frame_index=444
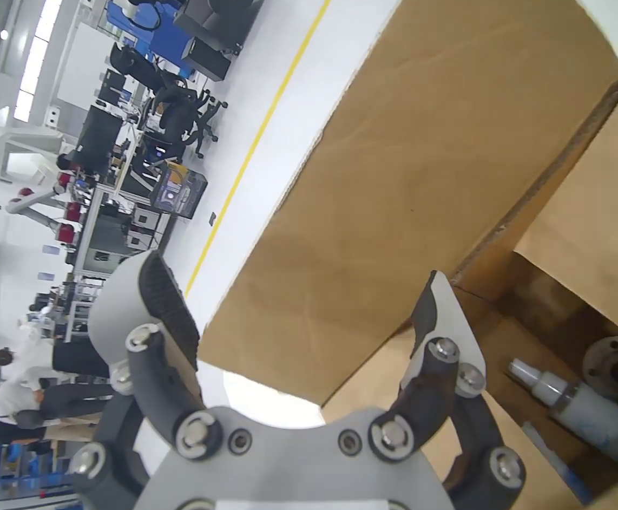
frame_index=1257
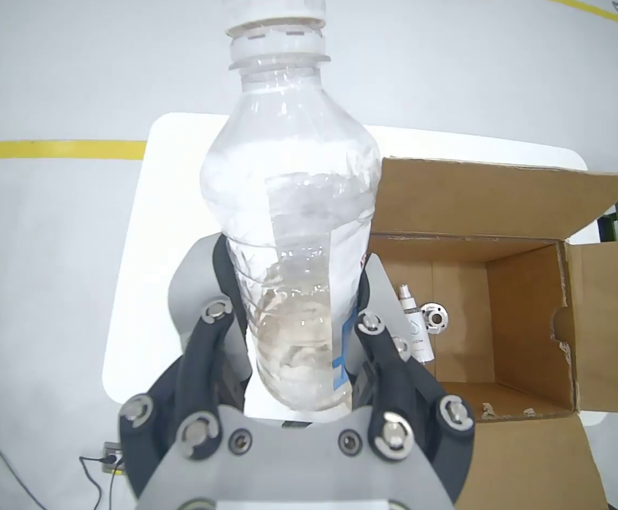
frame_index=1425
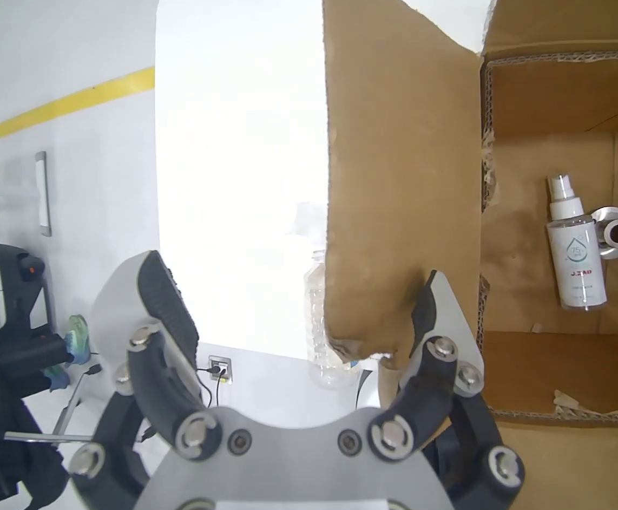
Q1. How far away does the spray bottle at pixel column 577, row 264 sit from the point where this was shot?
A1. Relative to the camera, the spray bottle at pixel column 577, row 264 sits at a depth of 9.9 inches.

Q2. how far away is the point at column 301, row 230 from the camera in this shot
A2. The point at column 301, row 230 has a depth from the camera of 14.2 inches.

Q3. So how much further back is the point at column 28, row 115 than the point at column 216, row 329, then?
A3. The front-to-back separation from the point at column 216, row 329 back to the point at column 28, row 115 is 37.2 inches.

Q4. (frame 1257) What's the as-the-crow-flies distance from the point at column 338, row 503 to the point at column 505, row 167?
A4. In the real scene, the point at column 338, row 503 and the point at column 505, row 167 are separated by 12.0 inches, point to point.

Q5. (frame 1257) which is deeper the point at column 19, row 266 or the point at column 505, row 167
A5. Of the point at column 19, row 266 and the point at column 505, row 167, the one with the larger depth is the point at column 19, row 266.

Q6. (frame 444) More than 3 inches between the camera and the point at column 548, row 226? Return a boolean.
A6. True

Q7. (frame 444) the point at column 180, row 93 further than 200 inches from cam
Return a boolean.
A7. False

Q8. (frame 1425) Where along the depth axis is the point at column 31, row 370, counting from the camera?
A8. Looking through the camera, the point at column 31, row 370 is about 42.3 inches away.

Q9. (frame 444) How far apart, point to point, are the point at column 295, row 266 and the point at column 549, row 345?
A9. The actual distance between the point at column 295, row 266 and the point at column 549, row 345 is close to 10.4 inches.

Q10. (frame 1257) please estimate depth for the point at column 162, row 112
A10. The z-distance from the camera to the point at column 162, row 112 is 48.3 inches.

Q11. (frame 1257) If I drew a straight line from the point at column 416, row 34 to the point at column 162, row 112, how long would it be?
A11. The distance of the point at column 416, row 34 from the point at column 162, row 112 is about 57.0 inches.

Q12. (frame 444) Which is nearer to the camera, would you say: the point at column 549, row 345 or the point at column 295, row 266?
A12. Comparing how far the point at column 549, row 345 and the point at column 295, row 266 are from the camera, the nearer is the point at column 295, row 266.

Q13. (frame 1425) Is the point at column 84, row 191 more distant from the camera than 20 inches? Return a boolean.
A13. True

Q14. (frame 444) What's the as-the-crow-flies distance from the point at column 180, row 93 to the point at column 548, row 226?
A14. A straight line from the point at column 180, row 93 to the point at column 548, row 226 would be 131.9 inches long.

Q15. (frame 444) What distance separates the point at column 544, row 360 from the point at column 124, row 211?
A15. The 3D distance between the point at column 544, row 360 and the point at column 124, row 211 comes to 161.5 inches.

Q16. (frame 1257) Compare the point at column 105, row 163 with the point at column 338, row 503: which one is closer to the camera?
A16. Of the two, the point at column 105, row 163 and the point at column 338, row 503, the one nearest the camera is the point at column 338, row 503.

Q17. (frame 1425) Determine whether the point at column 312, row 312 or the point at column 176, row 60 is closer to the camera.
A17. From the camera's viewpoint, the closer of the point at column 312, row 312 and the point at column 176, row 60 is the point at column 312, row 312.

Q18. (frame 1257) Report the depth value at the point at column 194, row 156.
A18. The distance from the camera to the point at column 194, row 156 is 21.0 inches.

